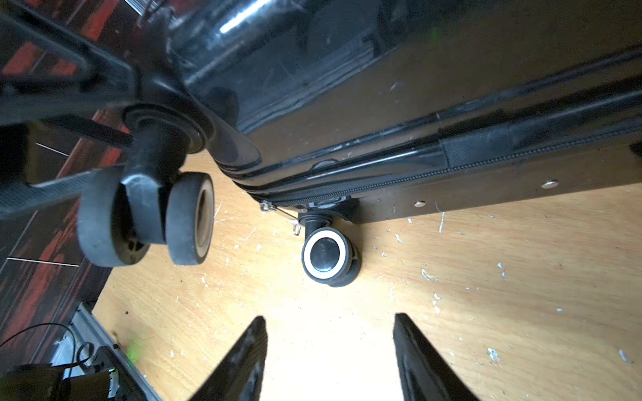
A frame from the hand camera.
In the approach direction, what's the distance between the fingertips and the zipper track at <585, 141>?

Estimated 5.1 cm.

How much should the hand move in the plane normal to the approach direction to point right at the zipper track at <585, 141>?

Go 13.0 cm right and 6.2 cm up.

